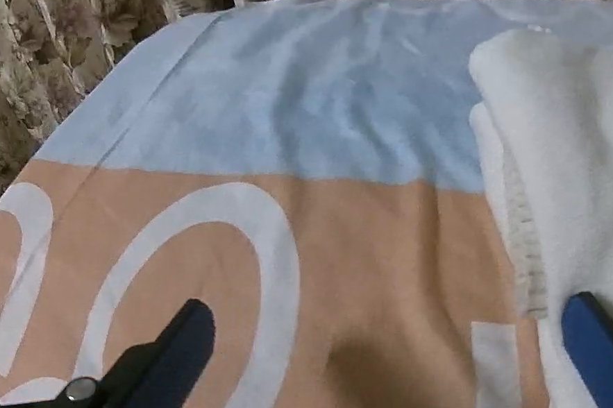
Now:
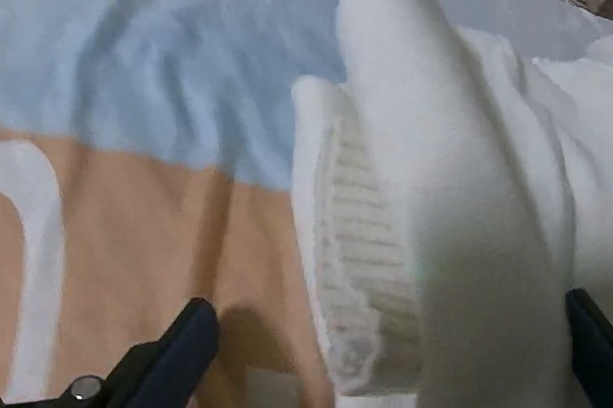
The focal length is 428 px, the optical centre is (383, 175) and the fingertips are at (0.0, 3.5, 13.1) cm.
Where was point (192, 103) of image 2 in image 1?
[386, 136]
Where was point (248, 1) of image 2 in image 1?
[403, 55]
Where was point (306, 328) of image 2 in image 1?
[515, 287]
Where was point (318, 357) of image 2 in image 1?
[527, 308]
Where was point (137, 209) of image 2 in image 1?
[360, 218]
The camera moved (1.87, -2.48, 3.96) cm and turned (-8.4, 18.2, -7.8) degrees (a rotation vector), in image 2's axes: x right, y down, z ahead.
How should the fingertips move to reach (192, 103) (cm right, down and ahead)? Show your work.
Match in image 1: (386, 136)
Lens distortion: too large to triangulate
Depth by eye ≈ 16.6 cm
Right of the camera ≈ -8.1 cm
Down from the camera ≈ -3.0 cm
From the fingertips = (right, down, depth) − fingertips = (-8.1, -3.0, 16.6) − (0.0, 3.5, 13.1) = (-8.1, -6.5, 3.5) cm
Between the fingers? no
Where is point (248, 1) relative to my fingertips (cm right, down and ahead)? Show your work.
Match in image 1: (403, 55)
Lens distortion: too large to triangulate
Depth by eye ≈ 22.0 cm
Right of the camera ≈ -7.7 cm
Down from the camera ≈ -9.9 cm
From the fingertips = (right, down, depth) − fingertips = (-7.7, -9.9, 22.0) − (0.0, 3.5, 13.1) = (-7.7, -13.4, 8.9) cm
Between the fingers? no
